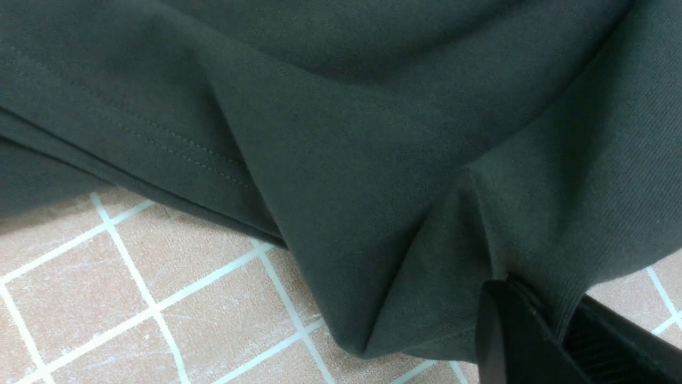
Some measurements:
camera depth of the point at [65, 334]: 19 cm
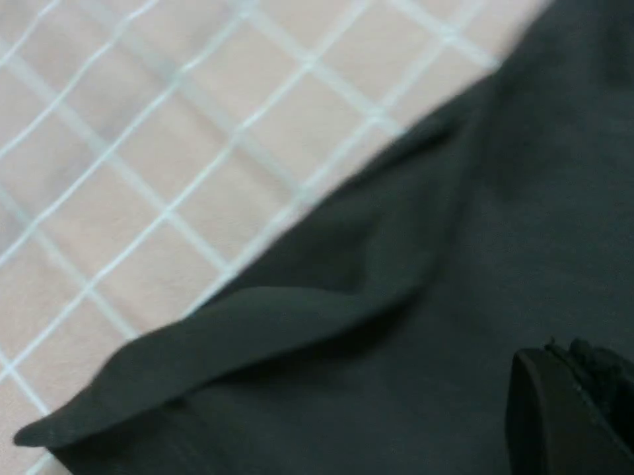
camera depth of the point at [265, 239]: 24 cm
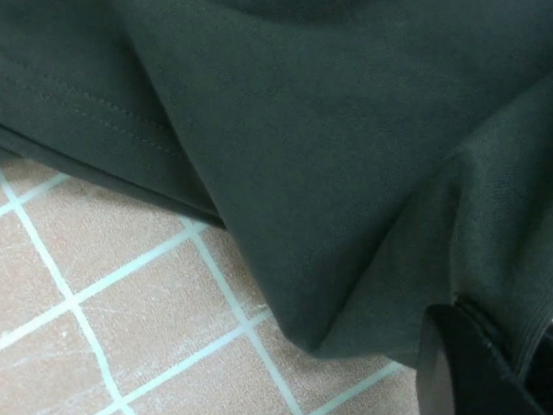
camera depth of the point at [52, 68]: 20 cm
